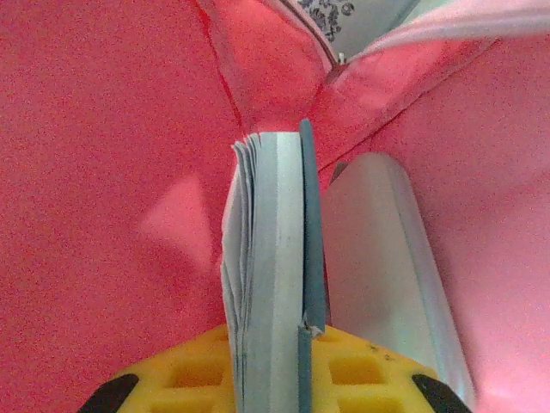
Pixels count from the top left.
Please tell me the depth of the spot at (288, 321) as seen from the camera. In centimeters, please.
6.0 centimeters
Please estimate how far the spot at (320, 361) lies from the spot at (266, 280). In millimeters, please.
22 millimeters
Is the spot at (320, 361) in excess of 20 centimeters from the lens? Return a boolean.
false
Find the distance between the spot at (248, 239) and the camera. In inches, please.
2.5 inches
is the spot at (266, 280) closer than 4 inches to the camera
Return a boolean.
true
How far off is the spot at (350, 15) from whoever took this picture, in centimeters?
37.9 centimeters
